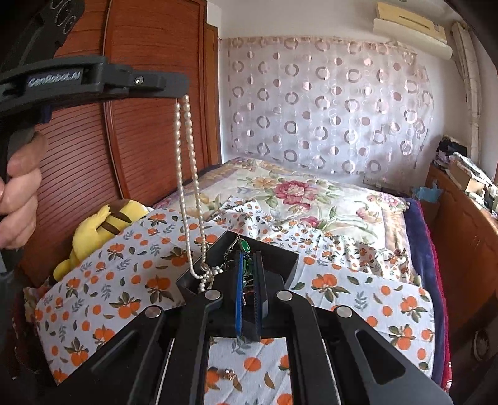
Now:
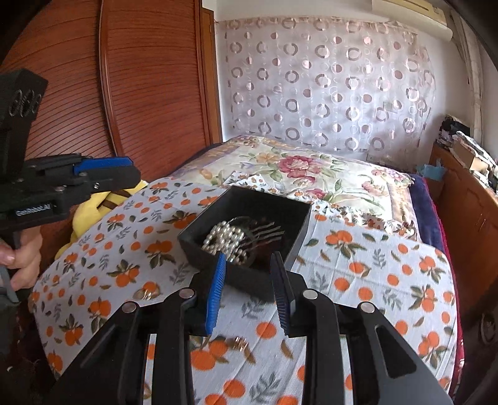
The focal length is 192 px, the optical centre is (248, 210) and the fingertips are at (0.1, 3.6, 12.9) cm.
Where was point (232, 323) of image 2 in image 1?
[222, 357]
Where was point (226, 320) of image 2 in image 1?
[217, 354]
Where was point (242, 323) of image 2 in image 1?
[232, 357]
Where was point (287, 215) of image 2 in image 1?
[277, 261]
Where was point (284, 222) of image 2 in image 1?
[274, 267]
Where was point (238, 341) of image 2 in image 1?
[227, 372]
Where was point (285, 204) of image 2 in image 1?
[275, 252]
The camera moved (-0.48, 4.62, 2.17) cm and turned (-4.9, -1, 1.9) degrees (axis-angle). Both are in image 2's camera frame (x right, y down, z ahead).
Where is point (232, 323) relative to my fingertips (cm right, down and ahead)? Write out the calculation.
In image 1: (222, 357)
Lens distortion: too large to triangulate
Depth by eye ≈ 18.1 cm
Right of the camera ≈ -1.7 cm
Down from the camera ≈ 12.2 cm
From the fingertips = (right, down, depth) − fingertips = (-1.7, 12.2, 18.1) − (0.1, 3.6, 12.9) = (-1.8, 8.6, 5.2) cm
Would closing now pinch that exact spot? no
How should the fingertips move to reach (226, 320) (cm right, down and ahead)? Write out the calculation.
In image 1: (217, 354)
Lens distortion: too large to triangulate
Depth by eye ≈ 18.4 cm
Right of the camera ≈ -2.4 cm
Down from the camera ≈ 12.0 cm
From the fingertips = (right, down, depth) − fingertips = (-2.4, 12.0, 18.4) − (0.1, 3.6, 12.9) = (-2.5, 8.4, 5.5) cm
Would closing now pinch that exact spot? no
